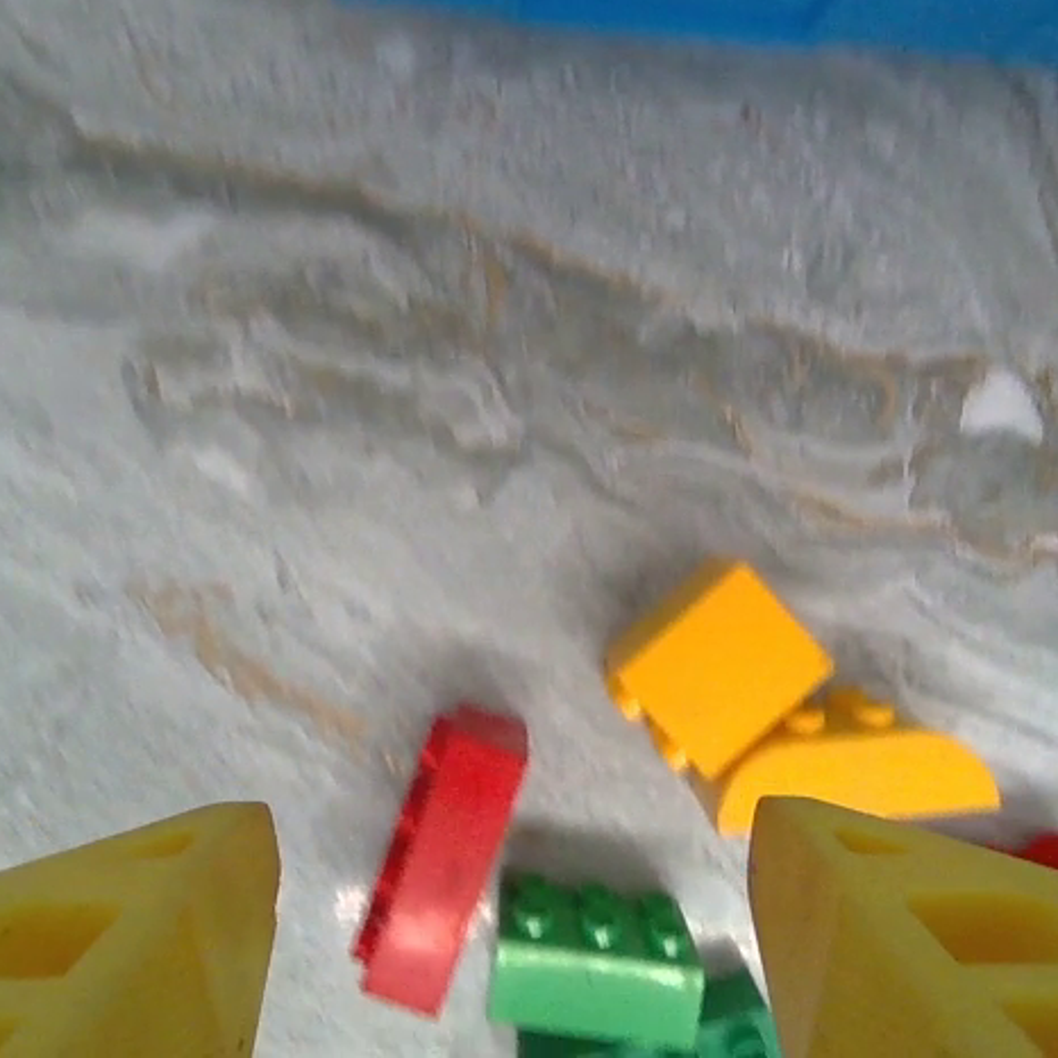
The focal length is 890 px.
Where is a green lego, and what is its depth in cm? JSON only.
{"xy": [593, 961], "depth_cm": 20.0}
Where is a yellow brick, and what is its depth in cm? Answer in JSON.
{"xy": [716, 661], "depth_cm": 19.8}
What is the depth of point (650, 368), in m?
0.229
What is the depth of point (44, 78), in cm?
23.0
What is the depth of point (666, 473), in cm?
22.9
